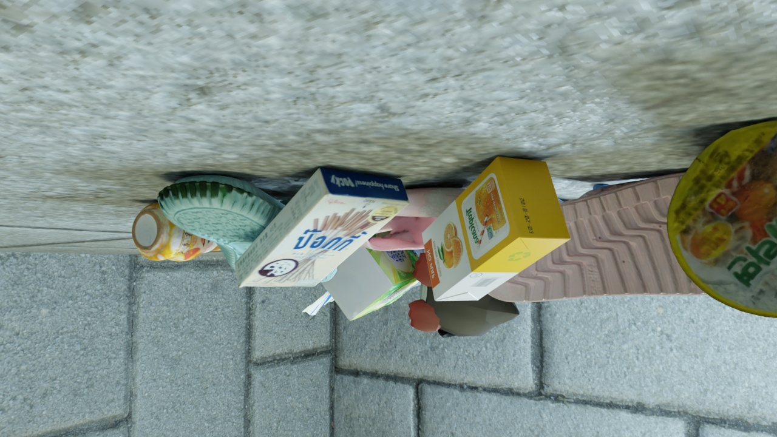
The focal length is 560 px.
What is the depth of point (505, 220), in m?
0.39
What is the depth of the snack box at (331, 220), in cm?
46.4
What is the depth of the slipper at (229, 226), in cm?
54.4
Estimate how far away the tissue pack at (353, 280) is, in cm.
78.5
